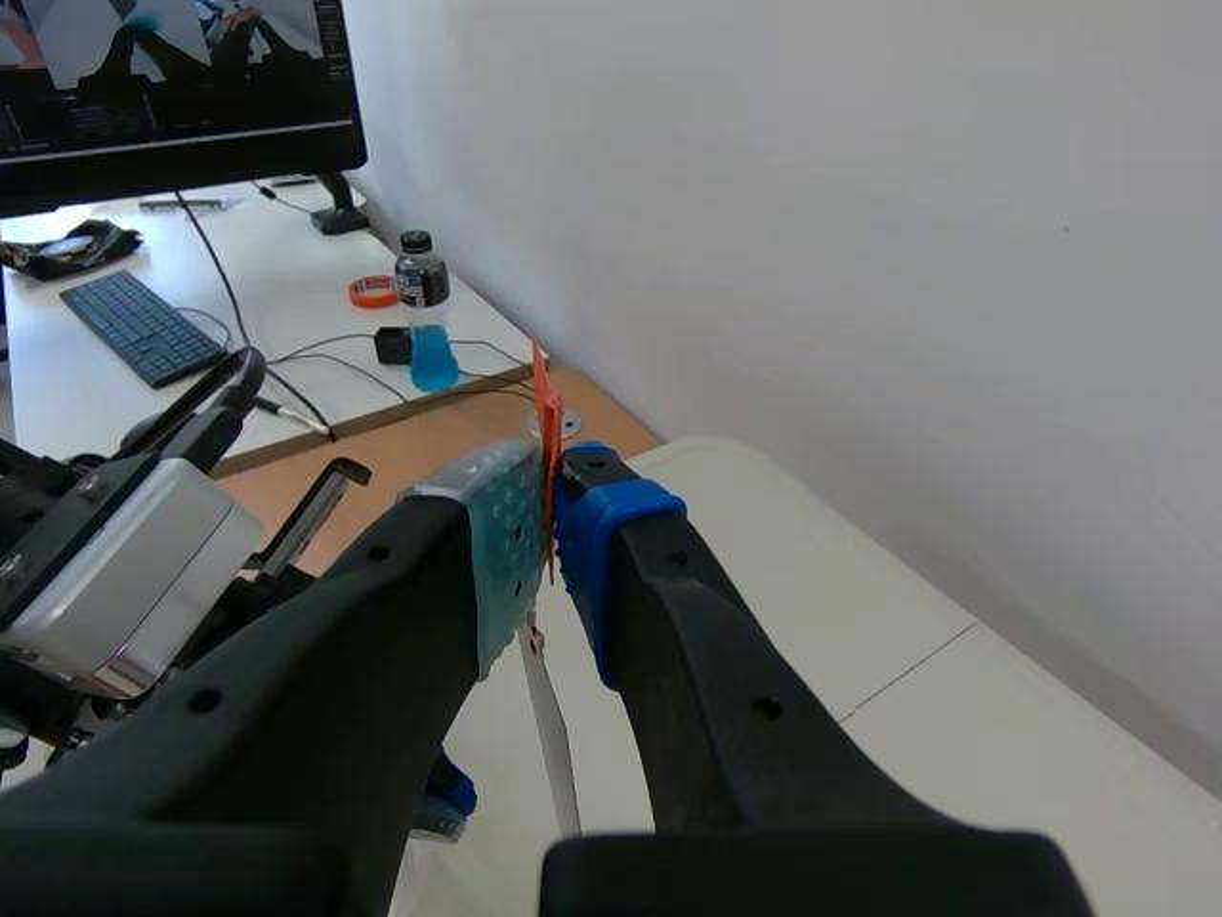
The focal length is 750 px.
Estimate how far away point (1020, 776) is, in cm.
41.1
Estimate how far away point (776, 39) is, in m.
0.642
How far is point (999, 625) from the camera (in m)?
0.657
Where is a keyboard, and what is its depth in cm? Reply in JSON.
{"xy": [155, 339], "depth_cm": 113.7}
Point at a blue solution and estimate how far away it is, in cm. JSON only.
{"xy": [434, 367], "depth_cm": 107.0}
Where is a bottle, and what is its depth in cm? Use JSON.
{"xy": [422, 277], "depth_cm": 96.5}
